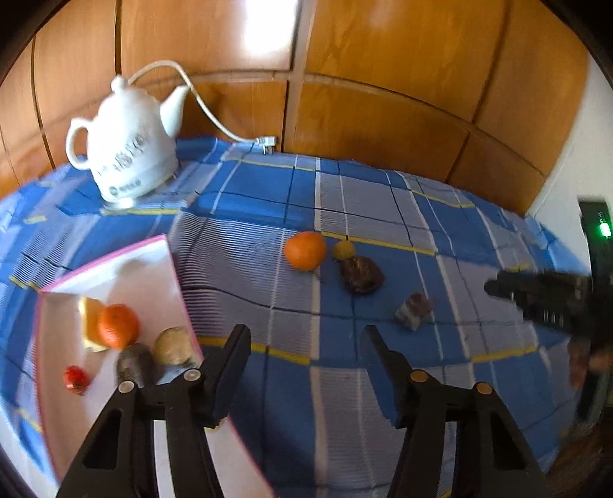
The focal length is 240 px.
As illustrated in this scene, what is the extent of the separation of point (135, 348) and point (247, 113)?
42.6 cm

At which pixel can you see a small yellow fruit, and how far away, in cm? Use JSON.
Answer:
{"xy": [344, 249], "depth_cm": 25.2}

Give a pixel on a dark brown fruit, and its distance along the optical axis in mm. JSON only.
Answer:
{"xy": [361, 275], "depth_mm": 226}

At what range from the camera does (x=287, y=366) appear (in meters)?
0.169

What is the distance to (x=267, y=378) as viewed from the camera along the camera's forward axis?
0.155 meters

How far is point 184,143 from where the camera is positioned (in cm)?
39.7

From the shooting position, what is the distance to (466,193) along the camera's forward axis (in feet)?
1.492

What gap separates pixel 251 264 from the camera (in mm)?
239

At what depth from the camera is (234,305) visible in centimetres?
19.6

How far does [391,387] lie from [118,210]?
1.276ft

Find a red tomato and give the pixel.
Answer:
(76, 379)

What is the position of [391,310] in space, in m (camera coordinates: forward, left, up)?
(0.230, -0.090, -0.044)

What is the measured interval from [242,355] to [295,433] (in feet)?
0.273

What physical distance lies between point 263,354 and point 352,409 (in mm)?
84

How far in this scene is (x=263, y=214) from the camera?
11.32 inches

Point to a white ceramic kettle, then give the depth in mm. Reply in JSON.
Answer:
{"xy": [128, 153], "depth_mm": 222}

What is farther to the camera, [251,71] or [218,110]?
[218,110]

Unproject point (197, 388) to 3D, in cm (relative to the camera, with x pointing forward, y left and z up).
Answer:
(6.7, 3.7, -4.2)

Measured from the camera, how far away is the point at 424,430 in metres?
0.048

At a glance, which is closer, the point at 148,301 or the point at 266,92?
the point at 148,301
